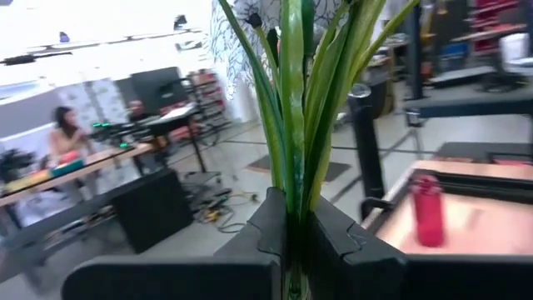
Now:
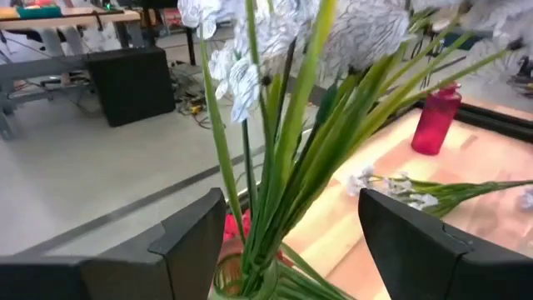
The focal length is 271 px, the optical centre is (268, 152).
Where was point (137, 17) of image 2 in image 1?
[149, 147]
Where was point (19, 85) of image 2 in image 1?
[50, 236]
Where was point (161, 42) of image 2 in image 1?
[172, 158]
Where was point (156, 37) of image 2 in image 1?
[167, 156]
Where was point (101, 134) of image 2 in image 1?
hidden
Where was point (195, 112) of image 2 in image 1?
[214, 219]
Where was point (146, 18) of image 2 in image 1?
[155, 143]
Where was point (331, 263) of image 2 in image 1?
out of view
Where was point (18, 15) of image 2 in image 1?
[51, 176]
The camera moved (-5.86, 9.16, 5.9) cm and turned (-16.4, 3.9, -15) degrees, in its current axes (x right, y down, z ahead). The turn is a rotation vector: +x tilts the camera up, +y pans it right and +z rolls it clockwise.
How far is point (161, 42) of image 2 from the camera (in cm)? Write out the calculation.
Same point in image 1: (172, 158)
Lens distortion: small
Corrected for the turn = (172, 158) rotated by (16.4, -3.9, 15) degrees = (158, 48)
Shift in y = 48 − 42 = 6 px, too small to triangulate
Estimated depth ≈ 376.3 cm
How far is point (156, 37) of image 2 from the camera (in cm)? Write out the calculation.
Same point in image 1: (167, 156)
Lens distortion: small
Corrected for the turn = (167, 156) rotated by (16.4, -3.9, 15) degrees = (153, 45)
Shift in y = 45 − 37 = 8 px, too small to triangulate
Estimated depth ≈ 331.8 cm
